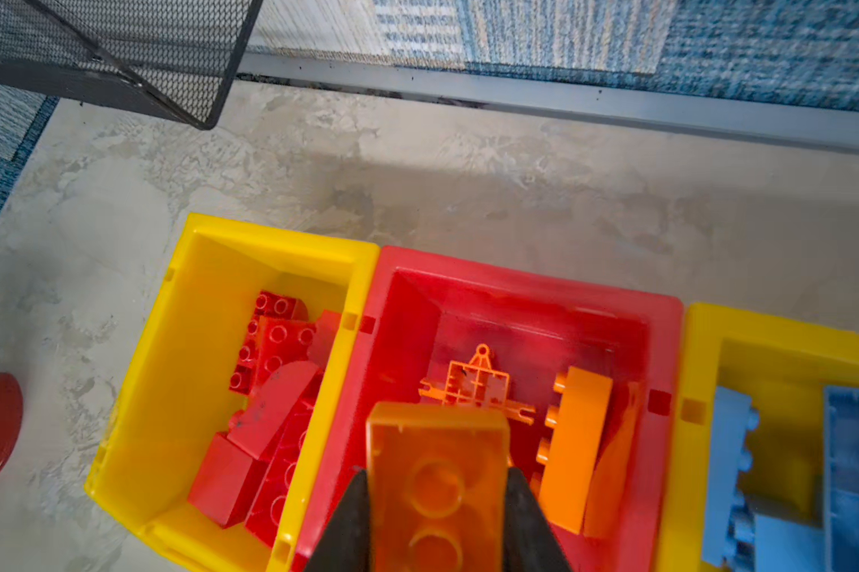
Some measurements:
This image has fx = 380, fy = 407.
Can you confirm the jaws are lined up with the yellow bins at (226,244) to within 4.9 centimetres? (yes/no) no
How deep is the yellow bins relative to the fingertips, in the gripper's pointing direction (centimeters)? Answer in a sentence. Along where the gripper points, the separation between its tips and the yellow bins is 14.3 centimetres.
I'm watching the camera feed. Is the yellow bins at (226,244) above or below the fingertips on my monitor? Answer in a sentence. In the photo, the yellow bins at (226,244) is above the fingertips.
